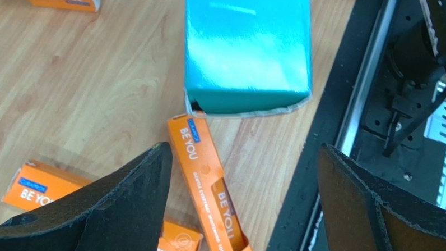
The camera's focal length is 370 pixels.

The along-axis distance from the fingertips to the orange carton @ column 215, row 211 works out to 2.0 inches.
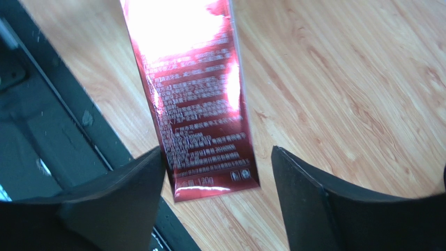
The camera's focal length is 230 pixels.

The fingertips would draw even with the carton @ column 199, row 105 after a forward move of 0.6 inches.
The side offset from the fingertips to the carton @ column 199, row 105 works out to 0.5 inches to the left.
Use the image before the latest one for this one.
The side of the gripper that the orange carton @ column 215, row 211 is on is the left.
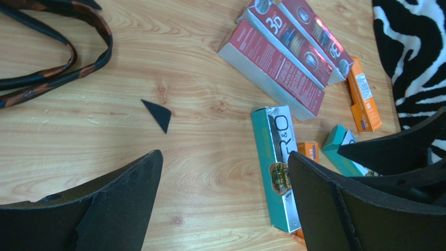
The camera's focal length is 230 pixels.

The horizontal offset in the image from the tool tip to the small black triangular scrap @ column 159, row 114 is 3.6 inches to the left.
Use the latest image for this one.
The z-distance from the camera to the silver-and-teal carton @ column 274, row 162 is 13.3 inches.
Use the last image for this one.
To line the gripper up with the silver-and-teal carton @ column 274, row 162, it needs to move 2.9 inches to the right.
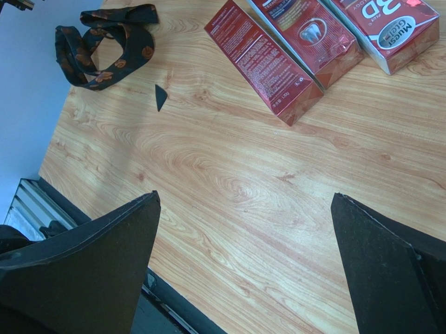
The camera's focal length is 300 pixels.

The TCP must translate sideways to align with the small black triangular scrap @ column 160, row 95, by 5.7 inches to the left.
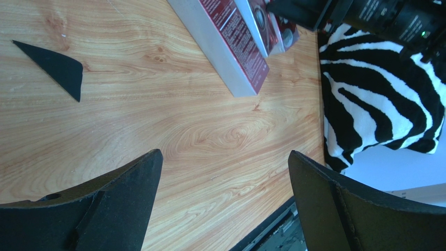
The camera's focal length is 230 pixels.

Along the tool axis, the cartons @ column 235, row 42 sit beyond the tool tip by 6.9 inches.
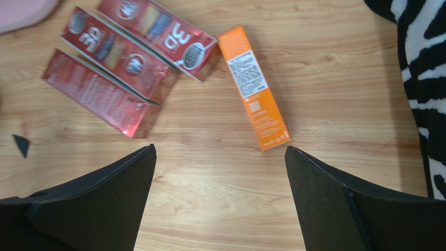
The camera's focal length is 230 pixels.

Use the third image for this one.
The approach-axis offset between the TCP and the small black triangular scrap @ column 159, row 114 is 5.0 inches.
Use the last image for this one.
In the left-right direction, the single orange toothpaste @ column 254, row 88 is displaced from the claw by 1.7 inches to the right.
